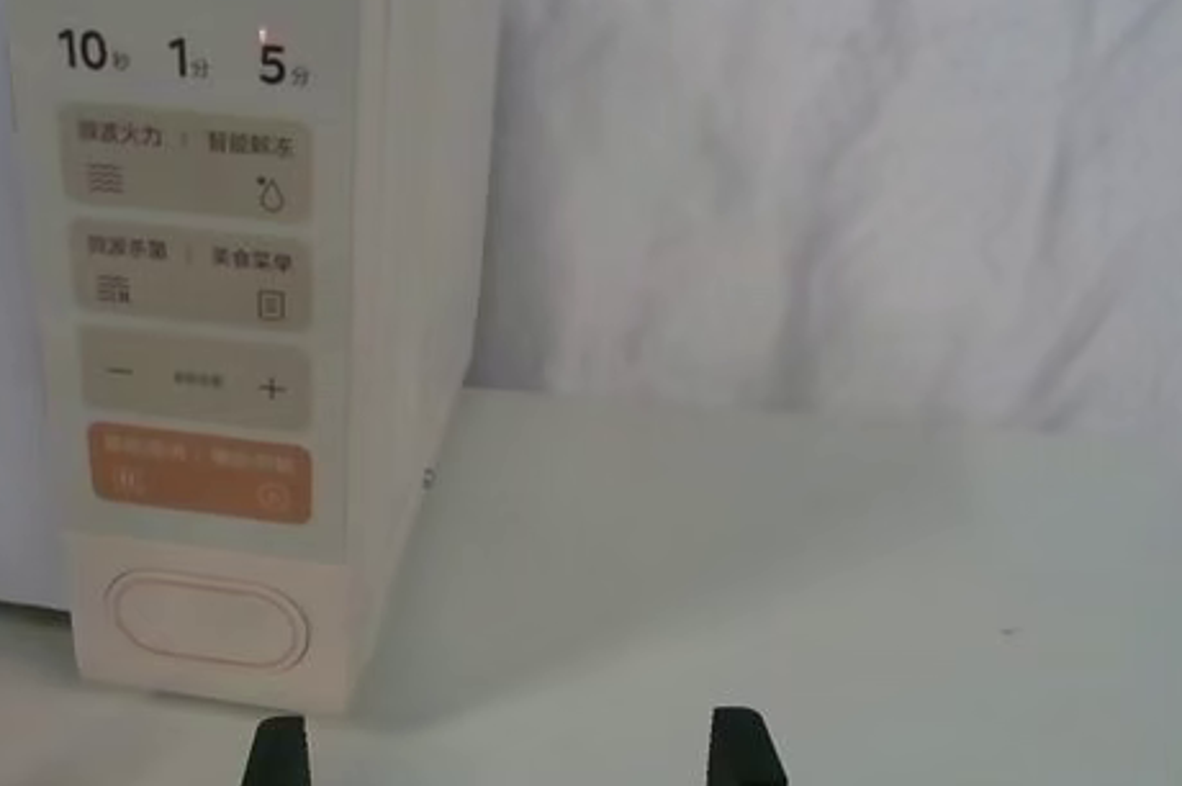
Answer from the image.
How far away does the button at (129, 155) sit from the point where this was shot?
Roughly 22.6 cm from the viewpoint.

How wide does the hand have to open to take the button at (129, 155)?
It's about 2.2 cm across.

